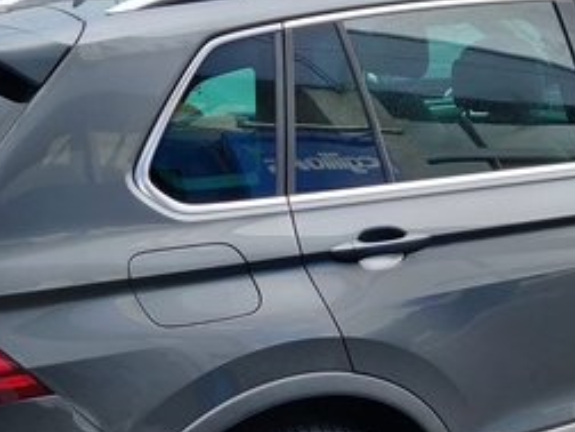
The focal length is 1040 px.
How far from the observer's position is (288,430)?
251cm

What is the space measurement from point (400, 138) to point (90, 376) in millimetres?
1020

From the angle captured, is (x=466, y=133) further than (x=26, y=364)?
Yes

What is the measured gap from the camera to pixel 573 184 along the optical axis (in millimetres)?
2865

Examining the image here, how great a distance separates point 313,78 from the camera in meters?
2.68

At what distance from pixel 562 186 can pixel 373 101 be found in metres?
0.59

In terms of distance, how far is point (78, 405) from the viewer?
2.26m

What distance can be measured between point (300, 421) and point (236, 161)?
652 millimetres

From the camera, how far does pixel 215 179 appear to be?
2.52m

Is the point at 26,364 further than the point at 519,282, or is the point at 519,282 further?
the point at 519,282

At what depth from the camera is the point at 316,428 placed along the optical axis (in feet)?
8.32

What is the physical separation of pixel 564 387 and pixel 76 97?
1.51 metres

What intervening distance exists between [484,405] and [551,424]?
0.26 m

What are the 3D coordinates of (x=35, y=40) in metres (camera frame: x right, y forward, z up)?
(-0.58, 2.54, 0.40)

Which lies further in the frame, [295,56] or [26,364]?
[295,56]

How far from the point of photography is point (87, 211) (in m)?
2.37

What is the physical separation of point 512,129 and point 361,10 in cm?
54

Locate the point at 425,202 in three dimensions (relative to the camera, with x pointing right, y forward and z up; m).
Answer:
(0.36, 2.67, 0.04)

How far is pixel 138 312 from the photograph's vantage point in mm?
2330

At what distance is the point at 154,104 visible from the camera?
248 cm

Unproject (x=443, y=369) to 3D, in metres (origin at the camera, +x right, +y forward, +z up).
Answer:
(0.40, 2.63, -0.39)
